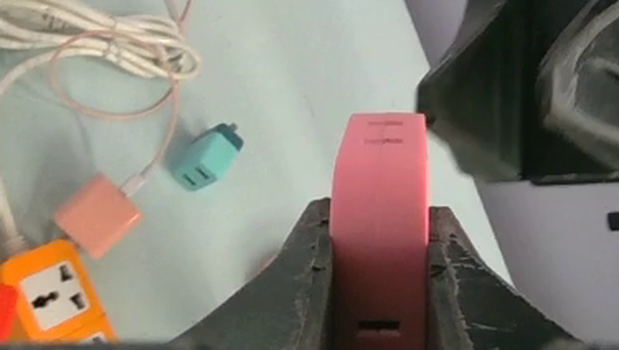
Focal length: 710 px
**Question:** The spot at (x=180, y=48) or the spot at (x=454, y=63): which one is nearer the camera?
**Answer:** Looks like the spot at (x=454, y=63).

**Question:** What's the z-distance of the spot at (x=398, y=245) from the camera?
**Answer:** About 11.6cm from the camera.

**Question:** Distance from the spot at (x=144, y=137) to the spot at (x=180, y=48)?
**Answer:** My estimate is 8.1cm.

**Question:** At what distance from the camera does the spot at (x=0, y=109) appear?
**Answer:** About 50.5cm from the camera.

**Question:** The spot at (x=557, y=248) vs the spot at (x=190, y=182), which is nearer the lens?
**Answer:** It looks like the spot at (x=190, y=182) is nearer.

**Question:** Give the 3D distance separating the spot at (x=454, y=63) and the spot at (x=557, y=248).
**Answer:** Somewhere around 72.3cm.

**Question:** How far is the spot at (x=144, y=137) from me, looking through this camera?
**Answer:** 57.7cm, roughly.

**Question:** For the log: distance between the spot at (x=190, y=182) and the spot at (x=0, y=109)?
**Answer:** approx 14.6cm

